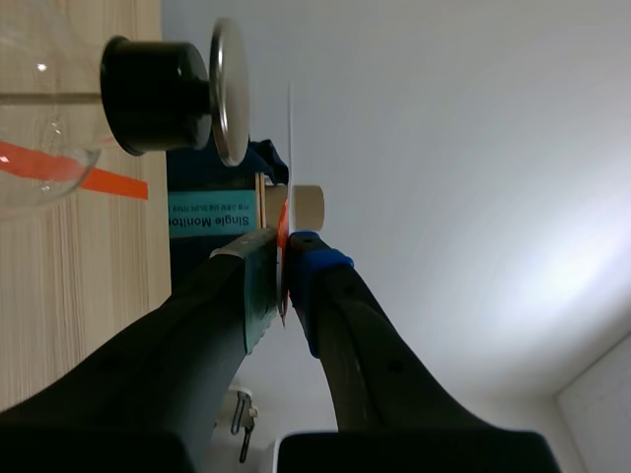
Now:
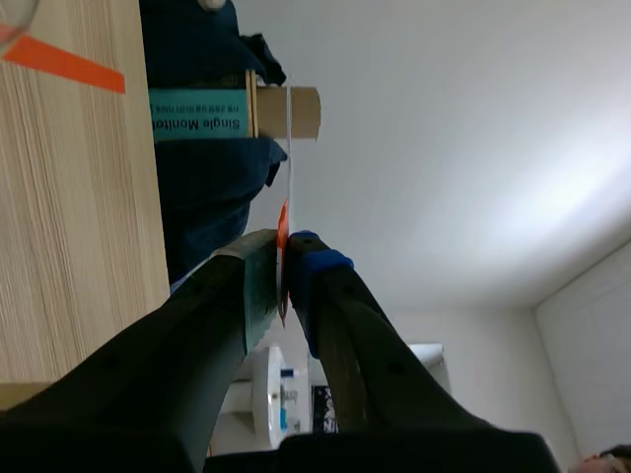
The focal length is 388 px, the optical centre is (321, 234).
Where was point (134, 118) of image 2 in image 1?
[153, 220]
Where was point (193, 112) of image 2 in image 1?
[206, 211]
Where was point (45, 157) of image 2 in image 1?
[75, 261]
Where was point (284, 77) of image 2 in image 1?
[290, 177]
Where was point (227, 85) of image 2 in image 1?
[238, 186]
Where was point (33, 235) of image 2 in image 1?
[56, 334]
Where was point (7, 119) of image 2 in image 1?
[48, 231]
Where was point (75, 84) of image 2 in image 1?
[106, 195]
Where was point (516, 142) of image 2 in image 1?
[514, 226]
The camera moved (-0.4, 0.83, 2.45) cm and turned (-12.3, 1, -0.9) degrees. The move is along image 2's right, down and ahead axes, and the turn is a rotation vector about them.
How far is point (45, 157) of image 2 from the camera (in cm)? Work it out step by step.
In image 1: (75, 261)
Lens distortion: small
Without the rotation = (75, 261) rotated by (12.3, -1, 0.9) degrees = (63, 173)
Parallax in x = 63 - 45 = 18 px
Pixels from centre = 63 - 321 = -258 px
Depth = (focal length · move right - pixels from centre · move ahead) / parallax = (388 · (-0.4) - (-258) · 2.45) / 18 = (-155.2 - (-632.1)) / 18 = 476.9 / 18 = 26.5 cm
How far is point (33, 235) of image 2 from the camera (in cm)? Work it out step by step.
In image 1: (56, 334)
Lens distortion: small
Without the rotation = (56, 334) rotated by (12.3, -1, 0.9) degrees = (53, 245)
Parallax in x = 53 - 33 = 20 px
Pixels from centre = 53 - 321 = -268 px
Depth = (focal length · move right - pixels from centre · move ahead) / parallax = (388 · (-0.4) - (-268) · 2.45) / 20 = (-155.2 - (-656.6)) / 20 = 501.4 / 20 = 25.1 cm
